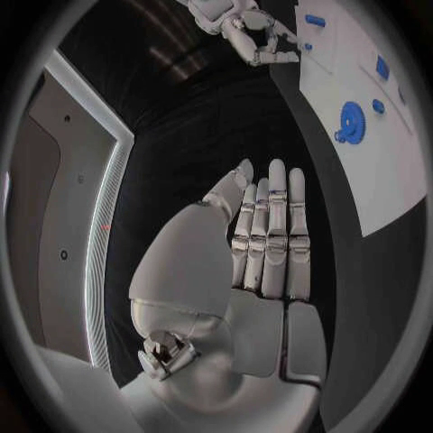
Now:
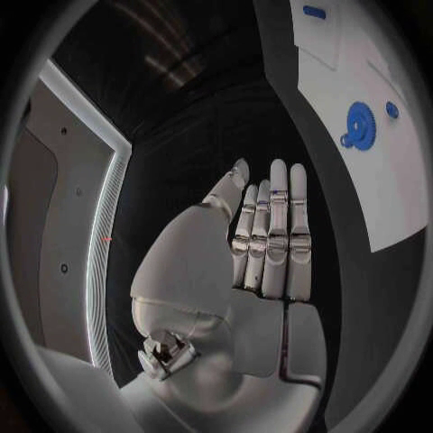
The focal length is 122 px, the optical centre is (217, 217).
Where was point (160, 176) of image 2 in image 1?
[162, 166]
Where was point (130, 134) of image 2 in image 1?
[132, 125]
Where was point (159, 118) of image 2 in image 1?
[162, 110]
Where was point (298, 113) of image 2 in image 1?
[298, 111]
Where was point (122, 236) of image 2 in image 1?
[122, 226]
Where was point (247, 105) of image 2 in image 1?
[250, 101]
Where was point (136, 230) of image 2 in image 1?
[137, 219]
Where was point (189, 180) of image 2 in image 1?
[192, 171]
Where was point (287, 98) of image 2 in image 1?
[288, 97]
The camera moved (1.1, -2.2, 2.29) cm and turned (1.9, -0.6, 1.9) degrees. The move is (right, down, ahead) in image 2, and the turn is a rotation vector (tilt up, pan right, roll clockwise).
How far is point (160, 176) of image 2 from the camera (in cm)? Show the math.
In image 1: (162, 166)
Lens distortion: too large to triangulate
Depth by eye: about 97.0 cm
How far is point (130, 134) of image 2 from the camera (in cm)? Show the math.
In image 1: (132, 125)
Lens distortion: too large to triangulate
Depth by eye: about 133.7 cm
